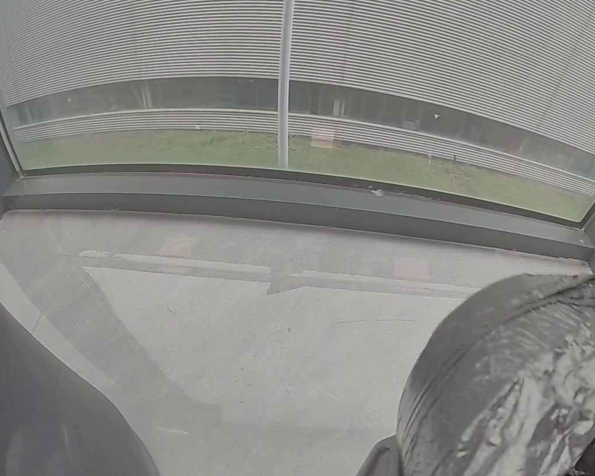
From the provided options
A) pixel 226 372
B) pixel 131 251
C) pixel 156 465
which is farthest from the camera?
pixel 131 251

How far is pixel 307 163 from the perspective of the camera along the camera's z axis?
1.913 ft

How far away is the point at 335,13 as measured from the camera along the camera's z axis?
40.9 cm

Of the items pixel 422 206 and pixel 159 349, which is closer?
pixel 159 349

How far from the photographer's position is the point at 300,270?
0.485 metres

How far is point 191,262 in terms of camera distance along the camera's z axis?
1.664 ft

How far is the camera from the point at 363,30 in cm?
41.6

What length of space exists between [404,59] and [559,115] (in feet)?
1.002

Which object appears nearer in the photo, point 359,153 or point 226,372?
point 226,372

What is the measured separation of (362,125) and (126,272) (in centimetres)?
46.2

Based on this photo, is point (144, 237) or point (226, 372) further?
point (144, 237)

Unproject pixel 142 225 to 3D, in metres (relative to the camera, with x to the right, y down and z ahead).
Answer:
(-0.296, -0.028, 0.578)

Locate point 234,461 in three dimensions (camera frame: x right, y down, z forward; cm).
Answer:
(-8.5, 23.4, 28.3)

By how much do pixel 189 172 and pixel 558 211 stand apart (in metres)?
0.799

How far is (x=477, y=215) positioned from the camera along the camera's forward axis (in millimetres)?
521

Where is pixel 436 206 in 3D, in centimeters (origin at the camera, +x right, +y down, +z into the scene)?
(26.1, -6.6, 53.9)

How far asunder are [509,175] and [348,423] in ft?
1.779

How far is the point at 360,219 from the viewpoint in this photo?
536 millimetres

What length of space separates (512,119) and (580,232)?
0.343 metres

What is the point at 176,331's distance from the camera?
412 millimetres

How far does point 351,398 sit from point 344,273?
202 millimetres

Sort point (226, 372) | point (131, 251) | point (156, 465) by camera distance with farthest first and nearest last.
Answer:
point (131, 251) → point (226, 372) → point (156, 465)

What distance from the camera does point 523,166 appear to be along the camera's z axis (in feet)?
1.575
